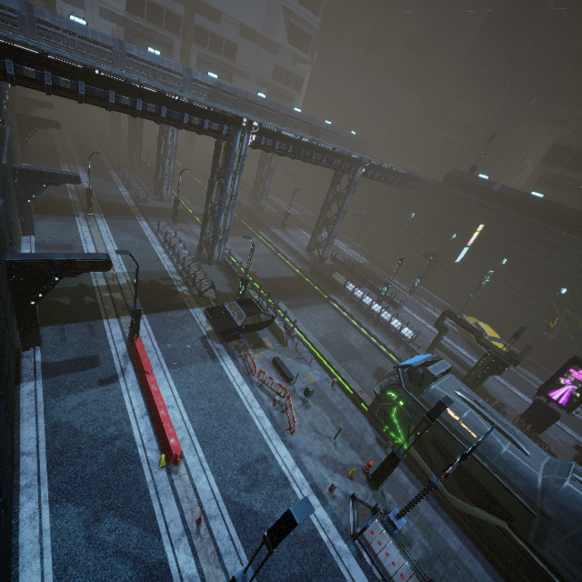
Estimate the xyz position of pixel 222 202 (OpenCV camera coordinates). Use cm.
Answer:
(-541, -699, 2294)

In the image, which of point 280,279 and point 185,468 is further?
point 280,279

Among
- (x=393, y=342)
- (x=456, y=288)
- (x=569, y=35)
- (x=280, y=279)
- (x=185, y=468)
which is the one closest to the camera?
(x=185, y=468)

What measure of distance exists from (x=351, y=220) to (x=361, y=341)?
2683cm

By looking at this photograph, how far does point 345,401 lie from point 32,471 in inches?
559

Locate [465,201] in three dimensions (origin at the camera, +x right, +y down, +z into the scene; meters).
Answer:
(20.23, -10.41, 33.81)

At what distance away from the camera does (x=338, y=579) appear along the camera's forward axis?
10.2 metres

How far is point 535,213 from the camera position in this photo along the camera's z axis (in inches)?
1162

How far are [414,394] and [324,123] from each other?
39.6 m

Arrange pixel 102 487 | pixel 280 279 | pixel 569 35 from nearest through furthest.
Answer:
pixel 102 487 → pixel 280 279 → pixel 569 35

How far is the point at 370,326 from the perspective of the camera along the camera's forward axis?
27.2 metres

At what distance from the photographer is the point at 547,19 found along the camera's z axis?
38.2 meters

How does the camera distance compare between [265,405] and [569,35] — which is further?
[569,35]

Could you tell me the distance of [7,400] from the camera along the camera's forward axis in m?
8.96

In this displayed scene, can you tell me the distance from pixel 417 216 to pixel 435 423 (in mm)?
31087

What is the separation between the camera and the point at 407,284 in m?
37.7

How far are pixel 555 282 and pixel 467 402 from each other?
78.5 feet

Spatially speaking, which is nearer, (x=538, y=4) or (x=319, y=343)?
(x=319, y=343)

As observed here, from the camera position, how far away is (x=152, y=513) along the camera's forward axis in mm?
10188

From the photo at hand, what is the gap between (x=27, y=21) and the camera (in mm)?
21656

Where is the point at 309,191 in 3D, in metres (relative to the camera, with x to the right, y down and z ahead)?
(3.42, -18.26, 53.38)

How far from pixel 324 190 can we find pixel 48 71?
1614 inches

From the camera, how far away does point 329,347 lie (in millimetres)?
23078
